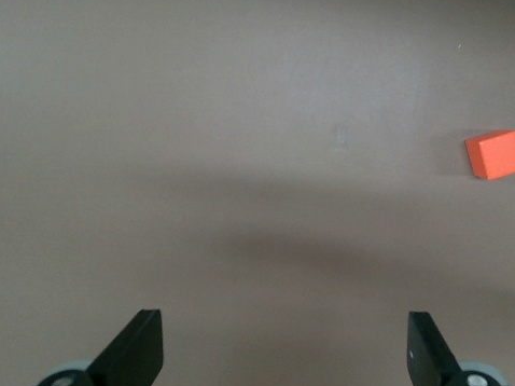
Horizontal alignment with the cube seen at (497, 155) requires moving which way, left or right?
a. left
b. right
b
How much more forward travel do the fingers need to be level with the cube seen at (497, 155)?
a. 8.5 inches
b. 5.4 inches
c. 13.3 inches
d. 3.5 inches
c
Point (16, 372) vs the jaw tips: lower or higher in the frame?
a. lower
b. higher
a
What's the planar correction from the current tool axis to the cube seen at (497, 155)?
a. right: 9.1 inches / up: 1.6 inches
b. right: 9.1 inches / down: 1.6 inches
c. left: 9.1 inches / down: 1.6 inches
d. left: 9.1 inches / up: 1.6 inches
a
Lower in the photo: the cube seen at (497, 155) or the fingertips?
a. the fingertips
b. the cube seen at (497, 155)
a
